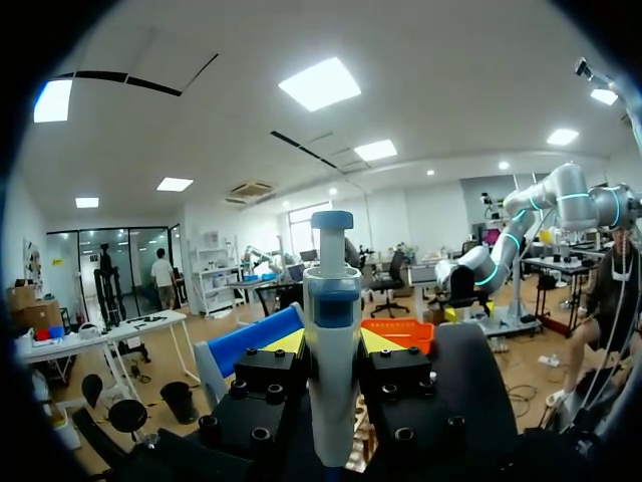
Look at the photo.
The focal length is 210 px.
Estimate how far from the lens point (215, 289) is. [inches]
Estimated at 162.7 in.

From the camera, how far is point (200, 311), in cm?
Around 409.5 cm.

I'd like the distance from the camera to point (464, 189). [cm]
It's roughly 457.0 cm from the lens.

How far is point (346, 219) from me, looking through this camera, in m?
The camera is 0.083 m from point (346, 219).

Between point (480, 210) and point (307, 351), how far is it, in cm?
~592.3 cm

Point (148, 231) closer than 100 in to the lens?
nope

